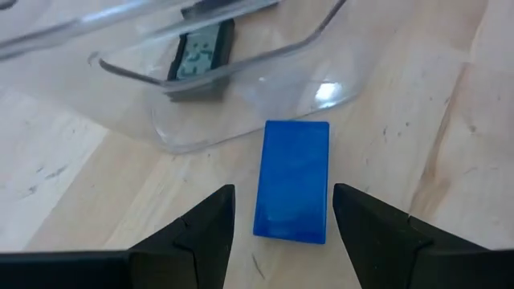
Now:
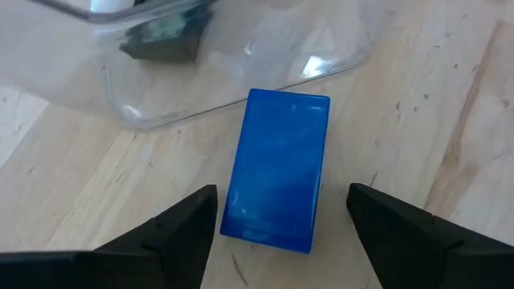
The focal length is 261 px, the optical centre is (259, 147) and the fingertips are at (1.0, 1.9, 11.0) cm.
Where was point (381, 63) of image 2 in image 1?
[370, 98]
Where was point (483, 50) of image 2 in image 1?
[452, 86]
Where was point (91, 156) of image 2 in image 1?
[139, 174]
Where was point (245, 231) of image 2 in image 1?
[270, 230]
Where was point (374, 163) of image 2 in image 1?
[366, 178]
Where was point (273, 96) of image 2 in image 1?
[285, 125]
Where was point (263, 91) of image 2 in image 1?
[277, 122]
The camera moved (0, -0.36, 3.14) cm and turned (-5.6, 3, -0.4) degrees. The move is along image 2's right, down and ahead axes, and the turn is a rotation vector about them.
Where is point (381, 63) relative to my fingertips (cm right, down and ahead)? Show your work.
Same point in image 1: (370, 98)
Lens distortion: small
Corrected for the turn = (370, 98) rotated by (5.6, -3, 0.4) degrees = (357, 73)
Shift in x = 357 − 381 = -24 px
Pixels from centre = 357 − 259 = 98 px
Depth = (focal length × move right − pixels from centre × move ahead) / shift = (261 × 0 − 98 × 3.14) / (-24) = (0 − 307.72) / (-24) = -307.72 / (-24) = 12.8 cm
Right of the camera = (x − centre x) × depth / focal length = (381 − 259) × 12.8 / 261 = 6.0 cm
Down from the camera = (y − centre y) × depth / focal length = (63 − 147) × 12.8 / 261 = -4.1 cm
Offset = (right, down, depth) − fingertips = (6.0, -4.1, 12.8) − (1.0, 1.9, 11.0) = (5.0, -6.0, 1.8) cm
If I closed now, would that point be between the fingertips? no
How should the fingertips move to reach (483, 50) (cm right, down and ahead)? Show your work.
Same point in image 1: (452, 86)
Lens distortion: small
Corrected for the turn = (452, 86) rotated by (5.6, -3, 0.4) degrees = (437, 62)
Shift in x = 437 − 483 = -46 px
Pixels from centre = 437 − 259 = 178 px
Depth = (focal length × move right − pixels from centre × move ahead) / shift = (261 × 0 − 178 × 3.14) / (-46) = (0 − 558.92) / (-46) = -558.92 / (-46) = 12.2 cm
Right of the camera = (x − centre x) × depth / focal length = (483 − 259) × 12.2 / 261 = 10.5 cm
Down from the camera = (y − centre y) × depth / focal length = (50 − 147) × 12.2 / 261 = -4.5 cm
Offset = (right, down, depth) − fingertips = (10.5, -4.5, 12.2) − (1.0, 1.9, 11.0) = (9.5, -6.4, 1.2) cm
If I closed now, would that point be between the fingertips? no
